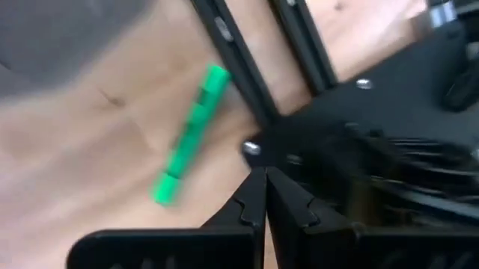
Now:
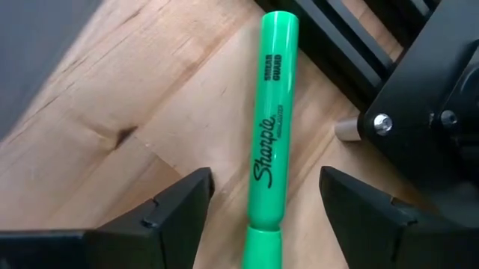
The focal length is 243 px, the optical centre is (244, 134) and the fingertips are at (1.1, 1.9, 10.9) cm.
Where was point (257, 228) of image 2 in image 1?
[168, 174]
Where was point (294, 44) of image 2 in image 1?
[216, 88]
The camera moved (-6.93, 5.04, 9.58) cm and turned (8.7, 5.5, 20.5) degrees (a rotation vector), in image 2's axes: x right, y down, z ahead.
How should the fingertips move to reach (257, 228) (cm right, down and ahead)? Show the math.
Match in image 1: (168, 174)
Lens distortion: small
With the camera's turn undone = (168, 174) rotated by (-8.7, -5.5, -20.5) degrees = (165, 245)
Parallax in x = 165 − 257 = -92 px
Pixels from centre = 165 − 244 = -79 px
Depth = (focal length × move right − pixels from centre × move ahead) / parallax = (243 × (-6.93) − (-79) × 9.58) / (-92) = (-1683.99 − (-756.82)) / (-92) = -927.17 / (-92) = 10.1 cm
Right of the camera = (x − centre x) × depth / focal length = (257 − 244) × 10.1 / 243 = 0.5 cm
Down from the camera = (y − centre y) × depth / focal length = (228 − 134) × 10.1 / 243 = 3.9 cm
Offset = (right, down, depth) − fingertips = (0.5, 3.9, 10.1) − (1.1, 1.9, 10.9) = (-0.6, 2.0, -0.8) cm
Is that point where the fingertips would close? maybe
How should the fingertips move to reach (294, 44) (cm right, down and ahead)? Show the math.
Match in image 1: (216, 88)
Lens distortion: small
With the camera's turn undone = (216, 88) rotated by (-8.7, -5.5, -20.5) degrees = (185, 141)
Parallax in x = 185 − 294 = -109 px
Pixels from centre = 185 − 244 = -59 px
Depth = (focal length × move right − pixels from centre × move ahead) / parallax = (243 × (-6.93) − (-59) × 9.58) / (-109) = (-1683.99 − (-565.22)) / (-109) = -1118.77 / (-109) = 10.3 cm
Right of the camera = (x − centre x) × depth / focal length = (294 − 244) × 10.3 / 243 = 2.1 cm
Down from the camera = (y − centre y) × depth / focal length = (44 − 134) × 10.3 / 243 = -3.8 cm
Offset = (right, down, depth) − fingertips = (2.1, -3.8, 10.3) − (1.1, 1.9, 10.9) = (1.0, -5.7, -0.6) cm
Is that point where the fingertips would close? no
